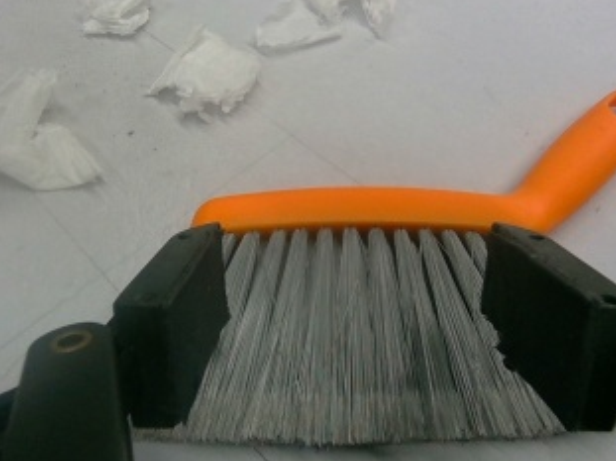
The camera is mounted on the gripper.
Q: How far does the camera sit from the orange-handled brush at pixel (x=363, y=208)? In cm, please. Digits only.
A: 14.2
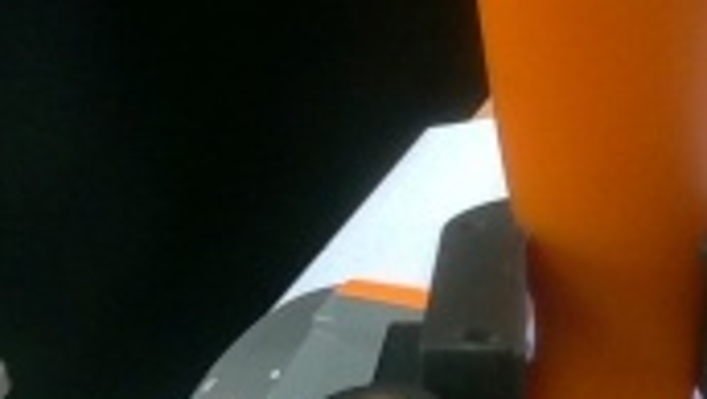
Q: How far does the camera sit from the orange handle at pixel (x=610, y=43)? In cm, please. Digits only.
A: 8.0
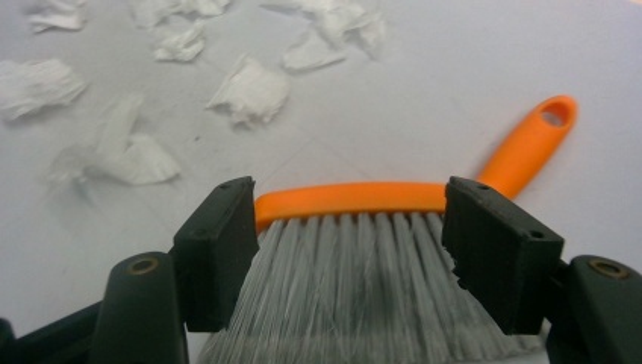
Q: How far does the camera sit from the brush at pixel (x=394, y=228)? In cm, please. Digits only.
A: 13.6
